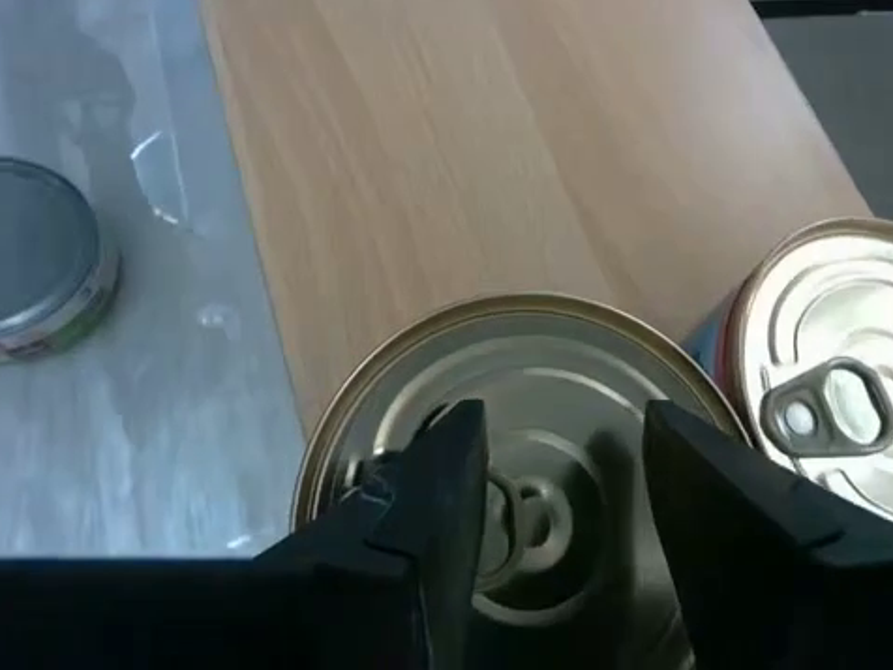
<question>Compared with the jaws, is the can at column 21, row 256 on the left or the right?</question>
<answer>left</answer>
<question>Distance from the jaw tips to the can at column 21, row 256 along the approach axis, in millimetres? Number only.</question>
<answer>150</answer>
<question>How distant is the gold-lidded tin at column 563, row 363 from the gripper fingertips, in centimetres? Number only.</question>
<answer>1.9</answer>
